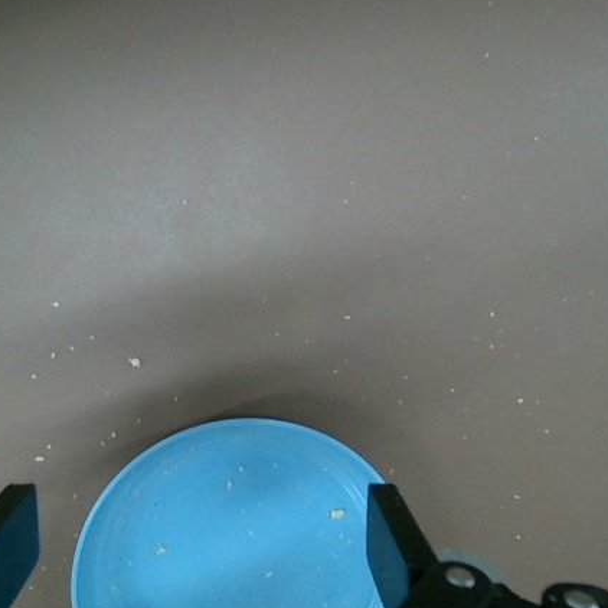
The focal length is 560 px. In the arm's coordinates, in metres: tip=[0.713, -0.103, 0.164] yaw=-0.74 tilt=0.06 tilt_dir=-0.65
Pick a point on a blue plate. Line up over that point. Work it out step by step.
Blue plate: at (232, 522)
Spot straight below the gripper: (205, 365)
Gap right in the image ≈ 0.014 m
Gap up in the image ≈ -0.094 m
Image right, in the arm's axes = (cos(yaw), sin(yaw)) = (cos(-0.74), sin(-0.74)) = (0.738, -0.674)
Image up, in the arm's axes = (-sin(yaw), cos(yaw)) = (0.674, 0.738)
Move = gap right * image right + gap up * image up = 0.014 * (0.738, -0.674) + (-0.094) * (0.674, 0.738) = (-0.053, -0.079) m
New position = tip + move = (0.713, -0.103) + (-0.053, -0.079) = (0.660, -0.182) m
Distance to move = sqrt((-0.053)^2 + (-0.079)^2) = 0.095 m
Lined up before the move (within 0.02 m)? 0.095 >= 0.02, so no
